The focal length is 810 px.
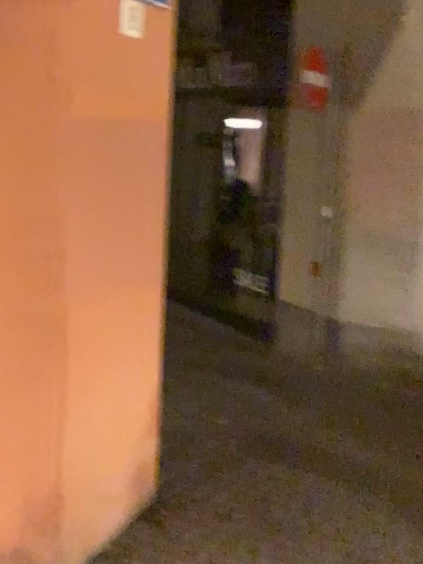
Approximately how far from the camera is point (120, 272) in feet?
10.9

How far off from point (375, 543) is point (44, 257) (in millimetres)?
2041

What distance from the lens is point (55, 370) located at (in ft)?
9.98

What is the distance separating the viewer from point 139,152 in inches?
130

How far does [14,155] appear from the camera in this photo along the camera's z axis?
2964 millimetres

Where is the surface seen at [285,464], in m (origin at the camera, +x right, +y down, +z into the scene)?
(0.41, 1.00, 4.64)

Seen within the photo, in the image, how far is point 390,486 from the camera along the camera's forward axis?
4.48 meters

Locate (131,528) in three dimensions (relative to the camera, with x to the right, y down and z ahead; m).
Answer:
(-0.36, 1.08, 3.69)

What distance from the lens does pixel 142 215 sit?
347 cm

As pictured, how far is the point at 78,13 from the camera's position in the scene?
281 cm

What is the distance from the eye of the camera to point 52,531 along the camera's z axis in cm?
318

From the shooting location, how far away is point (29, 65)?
2.88 meters

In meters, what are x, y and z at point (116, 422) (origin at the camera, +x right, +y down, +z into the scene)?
(-0.40, 0.59, 3.45)
